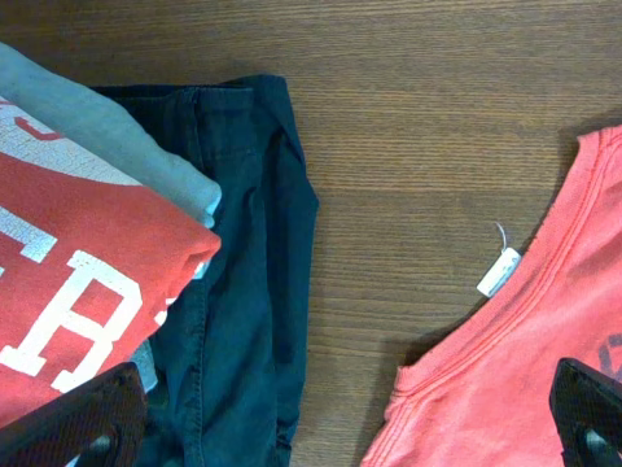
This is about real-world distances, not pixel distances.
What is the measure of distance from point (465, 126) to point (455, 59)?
0.046 m

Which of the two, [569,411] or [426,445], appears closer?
[569,411]

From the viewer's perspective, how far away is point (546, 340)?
0.792ft

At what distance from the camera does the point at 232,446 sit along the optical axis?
0.229 metres

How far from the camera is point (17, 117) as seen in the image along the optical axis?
0.187 metres

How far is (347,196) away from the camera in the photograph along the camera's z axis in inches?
10.76

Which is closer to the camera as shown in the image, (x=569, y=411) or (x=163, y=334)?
(x=569, y=411)

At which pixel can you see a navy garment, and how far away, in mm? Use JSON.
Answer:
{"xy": [240, 260], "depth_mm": 245}

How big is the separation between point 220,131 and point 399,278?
0.452ft

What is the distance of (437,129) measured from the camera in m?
0.267

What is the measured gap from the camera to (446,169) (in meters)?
0.264

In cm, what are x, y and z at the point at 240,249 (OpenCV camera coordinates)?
(-4.0, 0.9, 24.6)

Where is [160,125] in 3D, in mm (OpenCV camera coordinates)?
(-84, -61, 244)

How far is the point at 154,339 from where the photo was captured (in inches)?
9.37

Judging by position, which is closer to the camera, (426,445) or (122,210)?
(122,210)

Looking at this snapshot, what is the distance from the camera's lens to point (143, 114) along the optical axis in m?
0.250

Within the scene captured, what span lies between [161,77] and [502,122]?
23.2 centimetres

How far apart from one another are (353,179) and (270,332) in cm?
10.9
